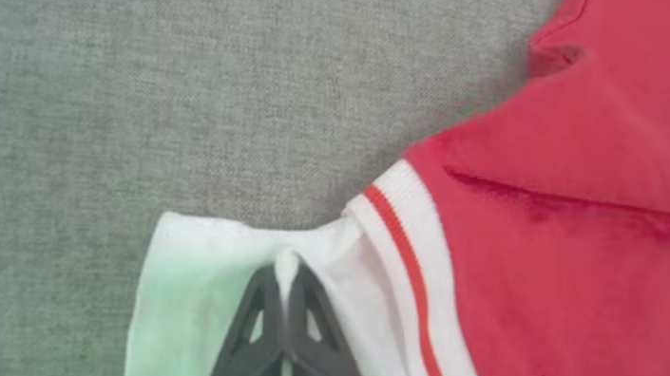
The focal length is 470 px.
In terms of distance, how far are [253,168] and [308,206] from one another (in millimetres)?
18

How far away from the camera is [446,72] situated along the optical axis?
0.512ft

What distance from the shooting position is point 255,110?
132mm

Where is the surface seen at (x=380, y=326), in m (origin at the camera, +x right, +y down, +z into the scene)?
(0.012, 0.036, 0.123)

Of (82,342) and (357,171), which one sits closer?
(82,342)

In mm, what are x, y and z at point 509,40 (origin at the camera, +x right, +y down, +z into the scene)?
(60, -51, 169)

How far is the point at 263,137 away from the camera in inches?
5.16

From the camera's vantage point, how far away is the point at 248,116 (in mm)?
131

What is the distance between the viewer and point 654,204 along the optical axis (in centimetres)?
16.0

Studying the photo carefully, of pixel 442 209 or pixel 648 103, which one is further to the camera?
pixel 648 103

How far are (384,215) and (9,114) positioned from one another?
10.1cm

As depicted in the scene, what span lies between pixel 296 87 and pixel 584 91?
95mm

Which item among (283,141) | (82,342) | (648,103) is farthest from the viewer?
(648,103)

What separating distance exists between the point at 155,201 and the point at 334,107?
58mm

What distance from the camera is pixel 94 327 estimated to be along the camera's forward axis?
107 millimetres

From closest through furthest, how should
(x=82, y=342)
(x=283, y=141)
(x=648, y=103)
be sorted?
(x=82, y=342) < (x=283, y=141) < (x=648, y=103)

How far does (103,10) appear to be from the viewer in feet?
0.415

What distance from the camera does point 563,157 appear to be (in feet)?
0.498

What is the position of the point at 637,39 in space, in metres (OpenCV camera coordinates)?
(0.114, -0.057, 0.188)

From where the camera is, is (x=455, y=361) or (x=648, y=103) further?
(x=648, y=103)

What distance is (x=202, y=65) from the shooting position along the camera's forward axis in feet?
0.430

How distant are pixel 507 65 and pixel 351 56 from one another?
2.23 inches
